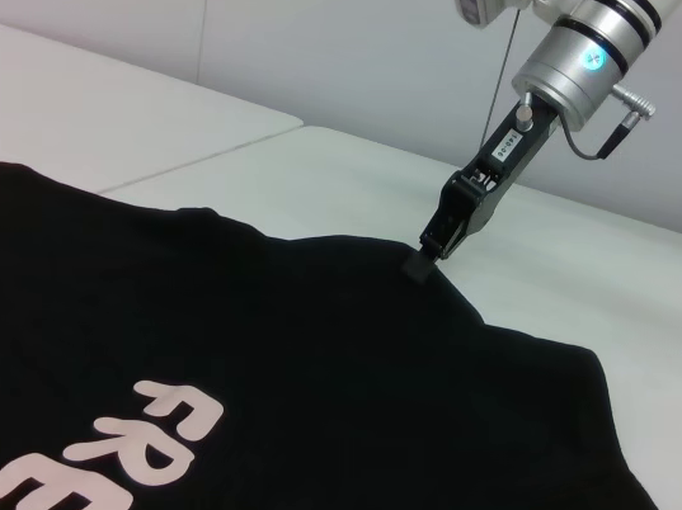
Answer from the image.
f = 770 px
**So how far away from us is the spot at pixel x=6, y=431 in this picture, in centimetres?**
32.6

**Kindly provide the distance between the spot at pixel x=568, y=506 and the spot at pixel x=357, y=116. (Unit: centimetres)**
62.7

**Distance from camera to the spot at pixel x=568, y=506: does it exceed 75 centimetres? Write 1 for yes and 0 for no.**
0

**how far away is the spot at pixel x=615, y=321 from the camera in this shot
(Unit: centimetres)**
56.1

**What's the length of the vector from the spot at pixel x=311, y=112 to the spot at pixel x=230, y=168, in centimetres?**
24.6

